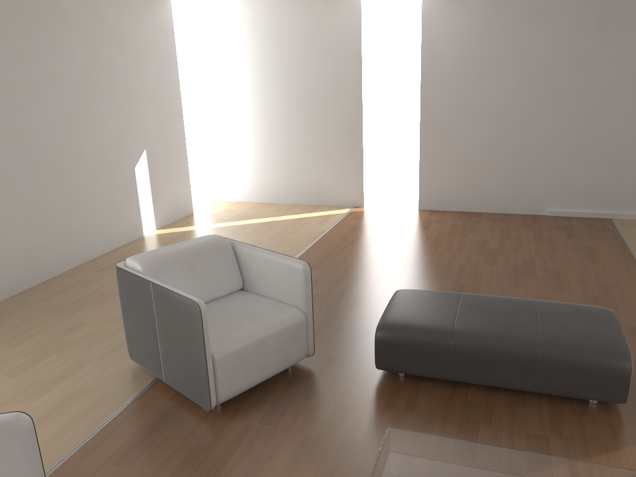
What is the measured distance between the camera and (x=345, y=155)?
6.99m

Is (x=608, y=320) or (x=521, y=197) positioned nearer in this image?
(x=608, y=320)

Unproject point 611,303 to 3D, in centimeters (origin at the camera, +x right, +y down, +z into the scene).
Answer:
(214, 47, 401)

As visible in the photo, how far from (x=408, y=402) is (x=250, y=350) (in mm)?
879

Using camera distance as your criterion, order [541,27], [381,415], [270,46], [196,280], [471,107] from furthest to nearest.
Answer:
[270,46] > [471,107] > [541,27] > [196,280] > [381,415]

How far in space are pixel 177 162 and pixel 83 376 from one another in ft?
12.7

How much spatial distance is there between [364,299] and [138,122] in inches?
133

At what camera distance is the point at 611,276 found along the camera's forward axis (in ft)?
14.8

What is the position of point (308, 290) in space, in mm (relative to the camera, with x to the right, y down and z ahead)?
(-52, 301, 3163)

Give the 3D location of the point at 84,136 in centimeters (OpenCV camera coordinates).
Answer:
(-223, -98, 526)

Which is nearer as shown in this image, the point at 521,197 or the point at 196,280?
the point at 196,280

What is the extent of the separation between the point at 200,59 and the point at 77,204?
2969 millimetres

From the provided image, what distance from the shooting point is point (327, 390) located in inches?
120

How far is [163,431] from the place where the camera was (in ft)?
9.05

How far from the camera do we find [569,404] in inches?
112

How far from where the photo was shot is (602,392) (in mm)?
2719

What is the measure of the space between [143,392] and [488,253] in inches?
133

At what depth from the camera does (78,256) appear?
5282mm

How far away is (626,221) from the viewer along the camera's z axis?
603cm

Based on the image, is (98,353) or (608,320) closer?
(608,320)

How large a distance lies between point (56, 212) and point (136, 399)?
263 centimetres

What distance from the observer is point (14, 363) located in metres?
3.49

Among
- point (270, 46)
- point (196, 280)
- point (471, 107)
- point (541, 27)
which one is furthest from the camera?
point (270, 46)
